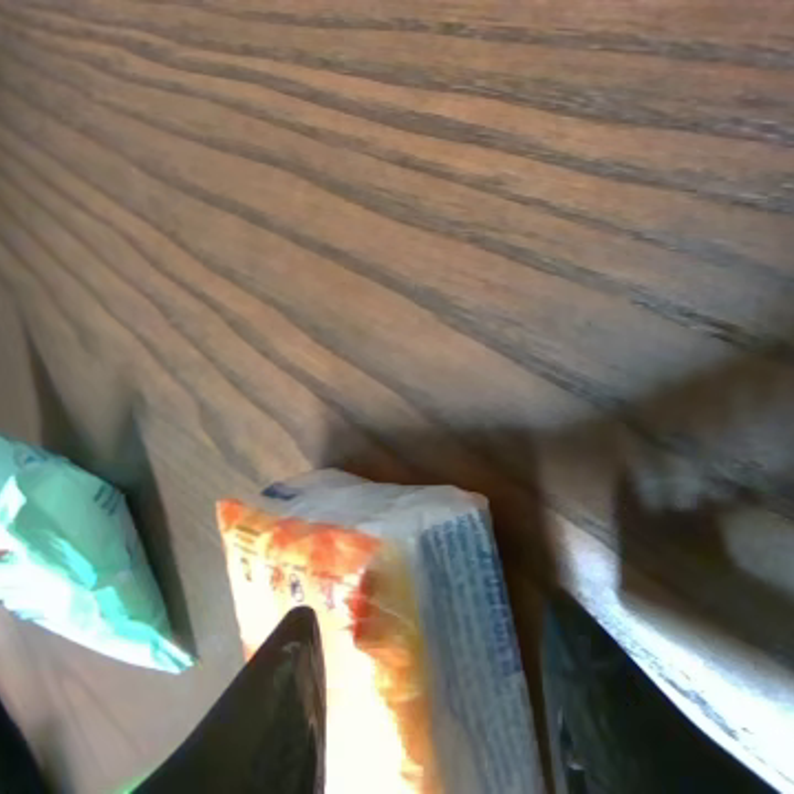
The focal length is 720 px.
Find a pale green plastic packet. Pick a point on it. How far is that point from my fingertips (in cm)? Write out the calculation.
Where the fingertips would meet: at (406, 656), depth ≈ 9.5 cm
Pale green plastic packet: at (29, 530), depth ≈ 20.4 cm
Forward = object depth - fingertip depth = 20.4 - 9.5 = 10.9 cm
Right of the fingertips ≈ -10.9 cm
Down from the fingertips ≈ 0.4 cm
Total distance = √(forward² + right² + down²) = √(10.9² + (-10.9)² + 0.4²) = 15.4 cm
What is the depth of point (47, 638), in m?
0.378
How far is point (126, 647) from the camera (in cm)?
22.1
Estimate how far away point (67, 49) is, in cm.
19.1
